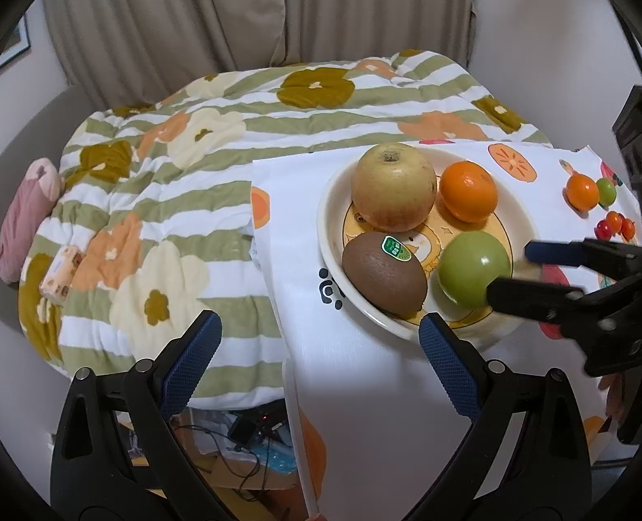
What depth does the camera see the point at [505, 237] at?
Answer: About 7.5 inches from the camera.
Which of the point at [428, 344] and the point at [504, 82] is the camera farther from?
Answer: The point at [504, 82], it's more distant.
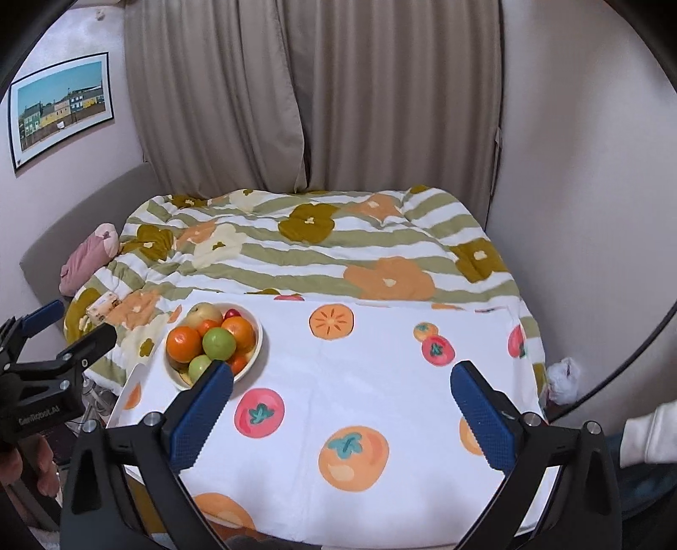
What depth does the camera see the point at [199, 191] at?
Answer: About 55.3 inches from the camera.
Which of the point at [316, 279] and the point at [386, 485] is the camera farther from?
Answer: The point at [316, 279], it's more distant.
